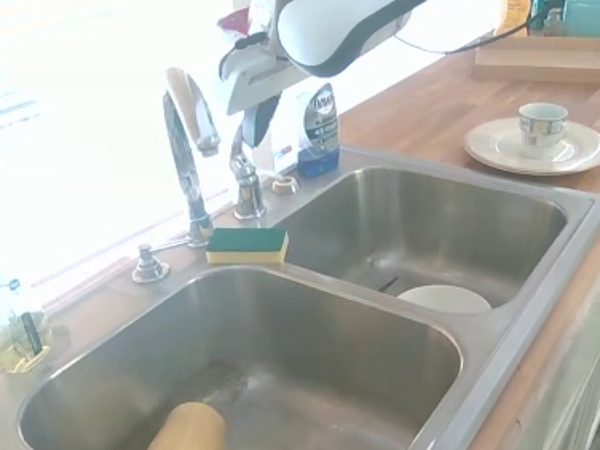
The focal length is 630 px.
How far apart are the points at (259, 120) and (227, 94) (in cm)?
11.5
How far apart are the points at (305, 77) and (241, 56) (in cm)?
14.9
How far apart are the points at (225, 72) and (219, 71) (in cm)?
0.9
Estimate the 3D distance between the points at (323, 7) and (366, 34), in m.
0.047
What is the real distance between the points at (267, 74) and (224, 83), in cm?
6.8
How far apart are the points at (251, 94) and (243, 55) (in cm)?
5.7
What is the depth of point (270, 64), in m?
0.763
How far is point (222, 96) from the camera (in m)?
0.740
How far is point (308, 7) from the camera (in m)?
0.592
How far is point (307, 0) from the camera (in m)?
0.591
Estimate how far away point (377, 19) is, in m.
0.580
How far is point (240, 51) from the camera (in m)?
0.720
